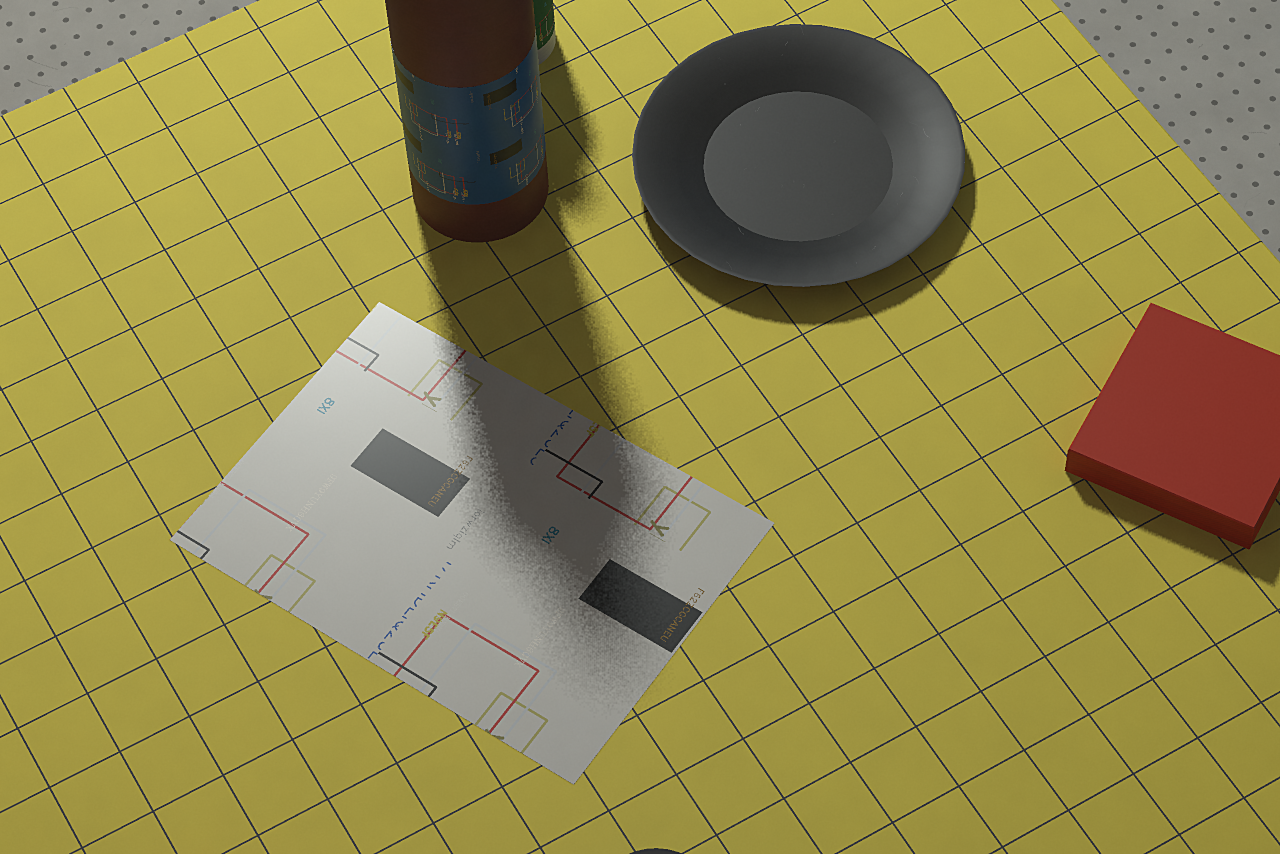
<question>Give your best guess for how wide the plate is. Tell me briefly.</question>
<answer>Best guess: 0.21 metres.</answer>
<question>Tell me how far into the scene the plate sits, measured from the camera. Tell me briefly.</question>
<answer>I'd estimate 2.09 metres.</answer>
